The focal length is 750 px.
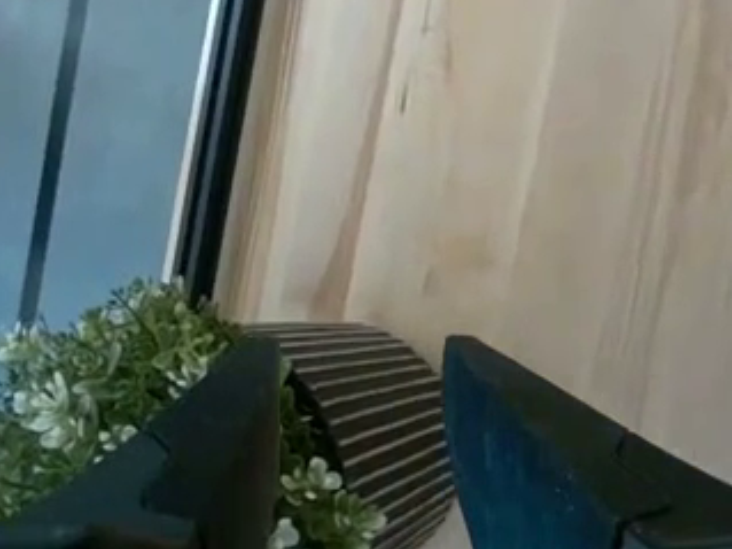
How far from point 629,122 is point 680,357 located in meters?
0.106

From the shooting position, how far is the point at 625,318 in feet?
1.131

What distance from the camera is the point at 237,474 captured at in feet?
0.227

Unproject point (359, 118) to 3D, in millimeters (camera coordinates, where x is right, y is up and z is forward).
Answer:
(-5, 88, 415)

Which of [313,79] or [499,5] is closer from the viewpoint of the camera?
[499,5]

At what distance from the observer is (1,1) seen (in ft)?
6.711

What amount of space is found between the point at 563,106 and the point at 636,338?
0.113 meters

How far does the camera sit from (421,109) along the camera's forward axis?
1.299 feet

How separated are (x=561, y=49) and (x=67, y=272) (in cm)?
173.4

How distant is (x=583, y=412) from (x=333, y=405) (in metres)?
0.216

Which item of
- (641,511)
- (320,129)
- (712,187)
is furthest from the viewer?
(320,129)

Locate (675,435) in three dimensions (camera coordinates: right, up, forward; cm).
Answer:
(13.3, -6.9, 33.4)

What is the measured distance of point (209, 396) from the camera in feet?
0.271

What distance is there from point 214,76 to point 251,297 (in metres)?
0.137

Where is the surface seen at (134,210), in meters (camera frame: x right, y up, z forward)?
(-0.556, 0.154, 1.736)

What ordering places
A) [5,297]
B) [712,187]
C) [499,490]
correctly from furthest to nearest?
[5,297], [712,187], [499,490]

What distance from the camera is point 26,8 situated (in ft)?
6.516

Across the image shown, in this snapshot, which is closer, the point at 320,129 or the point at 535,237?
the point at 535,237

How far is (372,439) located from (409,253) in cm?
12.3

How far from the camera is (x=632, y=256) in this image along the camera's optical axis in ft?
1.129

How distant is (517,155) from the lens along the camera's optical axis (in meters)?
0.370

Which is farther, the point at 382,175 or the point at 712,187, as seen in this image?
the point at 382,175

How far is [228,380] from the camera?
8.8 centimetres
